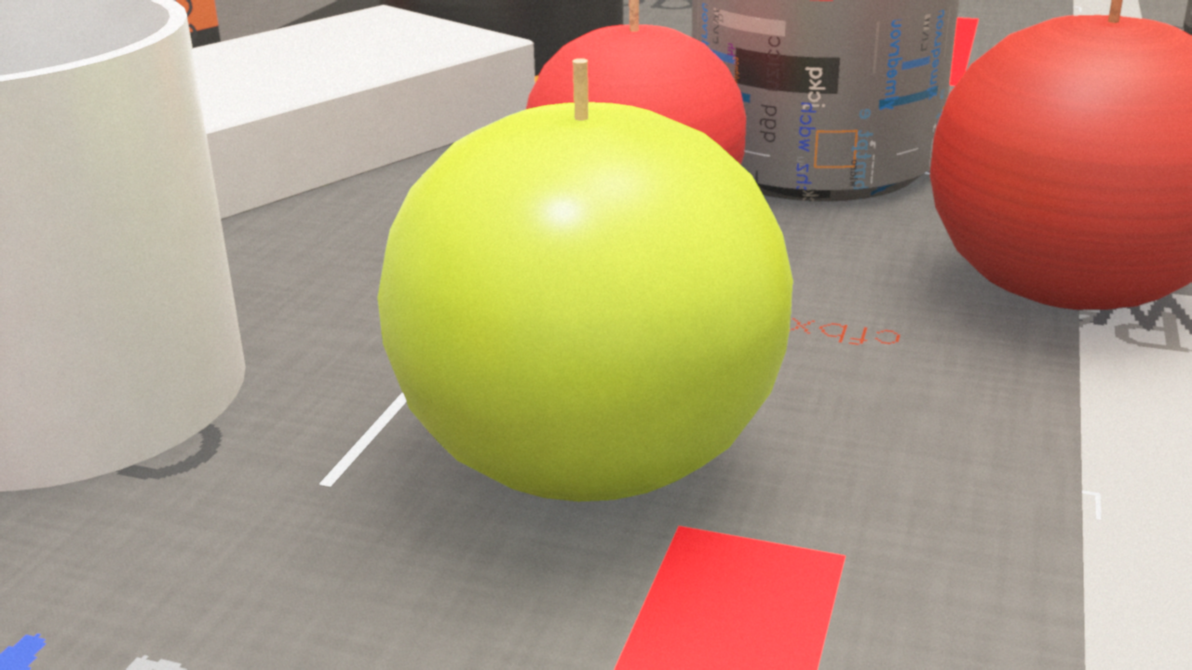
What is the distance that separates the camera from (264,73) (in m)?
0.403

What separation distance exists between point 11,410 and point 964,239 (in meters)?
0.207

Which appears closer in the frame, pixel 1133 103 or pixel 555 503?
pixel 555 503

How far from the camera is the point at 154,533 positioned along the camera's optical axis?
0.233 m

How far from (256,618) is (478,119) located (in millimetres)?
247

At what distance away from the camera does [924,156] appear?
37.1 centimetres

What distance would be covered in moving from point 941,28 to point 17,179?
24.5 centimetres

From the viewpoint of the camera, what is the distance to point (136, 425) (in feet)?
0.824

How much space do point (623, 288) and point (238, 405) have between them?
113 mm

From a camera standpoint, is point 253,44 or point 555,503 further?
point 253,44

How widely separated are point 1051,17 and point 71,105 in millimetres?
458

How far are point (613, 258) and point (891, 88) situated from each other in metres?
0.181

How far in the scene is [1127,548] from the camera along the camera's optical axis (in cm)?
22.4

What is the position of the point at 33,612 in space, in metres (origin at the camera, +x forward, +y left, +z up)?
(0.214, 0.095, -0.047)

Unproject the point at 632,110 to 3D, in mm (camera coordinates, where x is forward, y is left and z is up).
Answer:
(229, -7, 41)

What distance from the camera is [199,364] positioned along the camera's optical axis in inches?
10.26

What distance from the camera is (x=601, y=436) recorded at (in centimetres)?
20.7

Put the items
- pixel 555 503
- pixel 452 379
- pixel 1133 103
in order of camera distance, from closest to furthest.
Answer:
1. pixel 452 379
2. pixel 555 503
3. pixel 1133 103

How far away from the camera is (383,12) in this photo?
1.553 ft

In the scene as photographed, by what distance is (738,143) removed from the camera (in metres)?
0.331

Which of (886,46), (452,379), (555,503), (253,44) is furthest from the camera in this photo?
(253,44)

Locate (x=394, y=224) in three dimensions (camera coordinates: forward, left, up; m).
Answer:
(0.229, 0.036, 0.020)
